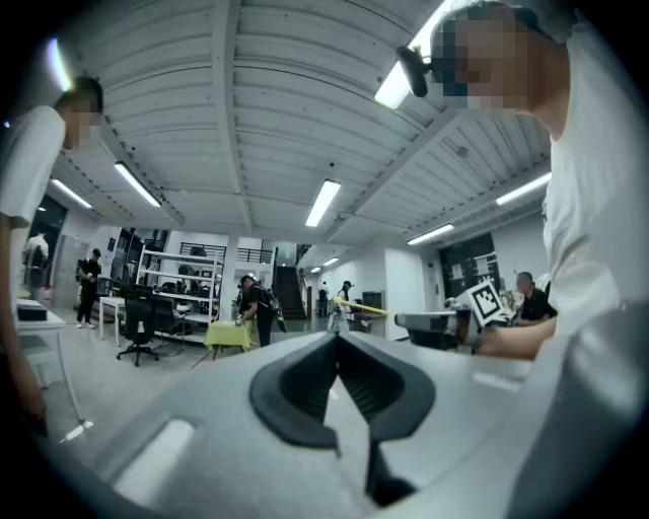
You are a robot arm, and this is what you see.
**Question:** Report the depth value at pixel (224,179). Answer in metres. Digits only.
**Answer:** 2.09

**Question:** Say the depth of pixel (300,122). Answer in metres. Digits only.
**Answer:** 1.34

**Question:** How far apart, point to point, are pixel (404,215) and pixel (207,163) (metres)? Digits only.
**Answer:** 3.89

**Question:** I want to know how far pixel (305,205) is from the camera. Answer in metres. Digits only.
**Answer:** 2.81

**Question:** Guess how far pixel (207,163) is from the lens. Answer in metres. Digits only.
**Answer:** 1.68

**Question:** What's the camera depth reading for pixel (404,215) (metres)? Digits only.
**Answer:** 3.28

**Question:** Where along the depth axis is pixel (410,264), counting from the camera (metres)? Digits only.
**Answer:** 4.18

**Question:** What's the camera's distance to pixel (312,187) (metres)? Digits only.
**Answer:** 2.47

